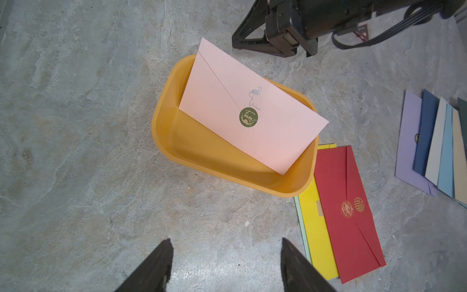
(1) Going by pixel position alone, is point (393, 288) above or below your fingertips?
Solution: below
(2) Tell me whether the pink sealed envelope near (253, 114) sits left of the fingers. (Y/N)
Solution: N
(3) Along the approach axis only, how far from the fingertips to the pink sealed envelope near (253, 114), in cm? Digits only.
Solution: 19.5
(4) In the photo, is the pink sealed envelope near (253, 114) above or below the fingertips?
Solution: above
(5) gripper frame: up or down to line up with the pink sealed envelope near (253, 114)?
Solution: up
